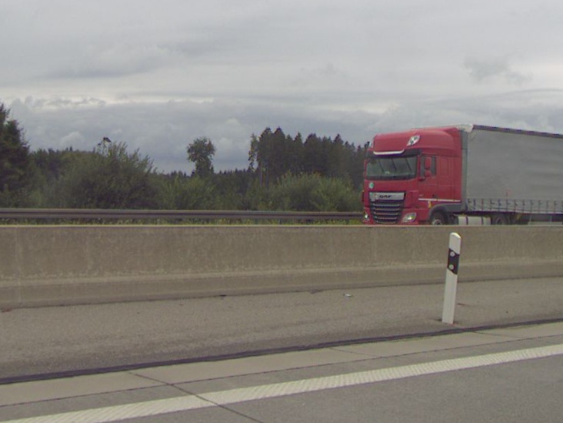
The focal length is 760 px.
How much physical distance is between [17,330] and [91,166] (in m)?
45.3

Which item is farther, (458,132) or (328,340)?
(458,132)

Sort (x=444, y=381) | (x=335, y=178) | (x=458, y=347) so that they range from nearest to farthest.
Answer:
(x=444, y=381) → (x=458, y=347) → (x=335, y=178)

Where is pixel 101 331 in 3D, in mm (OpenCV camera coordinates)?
(-1818, 1174, 7505)

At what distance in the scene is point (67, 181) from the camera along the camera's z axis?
50393mm

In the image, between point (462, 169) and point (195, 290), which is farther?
point (462, 169)

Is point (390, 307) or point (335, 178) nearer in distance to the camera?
point (390, 307)

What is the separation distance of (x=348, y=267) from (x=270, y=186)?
198 ft

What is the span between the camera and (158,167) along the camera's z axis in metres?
55.1

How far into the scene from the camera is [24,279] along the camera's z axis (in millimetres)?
8244

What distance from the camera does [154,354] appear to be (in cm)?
703

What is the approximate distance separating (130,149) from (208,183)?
814 cm

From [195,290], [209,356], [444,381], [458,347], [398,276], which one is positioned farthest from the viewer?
[398,276]

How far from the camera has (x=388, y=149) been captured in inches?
1218

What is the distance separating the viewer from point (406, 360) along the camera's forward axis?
7415 mm

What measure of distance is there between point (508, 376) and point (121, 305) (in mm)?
4096

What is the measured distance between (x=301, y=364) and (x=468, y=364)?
1556 millimetres

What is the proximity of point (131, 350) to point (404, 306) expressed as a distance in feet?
14.8

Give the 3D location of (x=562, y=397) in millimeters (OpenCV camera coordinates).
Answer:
(2099, 1368, 6407)

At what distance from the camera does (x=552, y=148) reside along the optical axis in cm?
3424

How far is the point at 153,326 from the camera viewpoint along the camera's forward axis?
789 centimetres

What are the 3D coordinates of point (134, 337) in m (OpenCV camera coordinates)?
(-1.47, 1.21, 7.50)

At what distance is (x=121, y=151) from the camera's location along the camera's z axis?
52.0 meters
